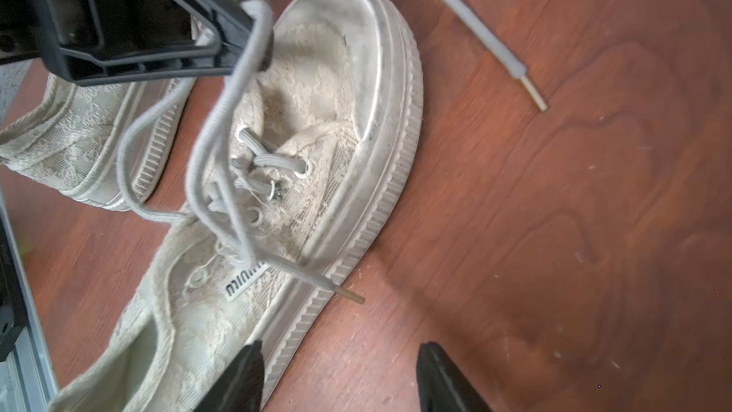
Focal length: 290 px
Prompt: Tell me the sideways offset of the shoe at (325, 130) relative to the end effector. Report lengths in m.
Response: 0.008 m to the left.

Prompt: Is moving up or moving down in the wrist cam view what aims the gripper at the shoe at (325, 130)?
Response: Up.

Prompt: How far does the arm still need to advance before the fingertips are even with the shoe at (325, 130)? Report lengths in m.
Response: 0.065 m.

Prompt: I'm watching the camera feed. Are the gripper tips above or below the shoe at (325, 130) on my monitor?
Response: Below.

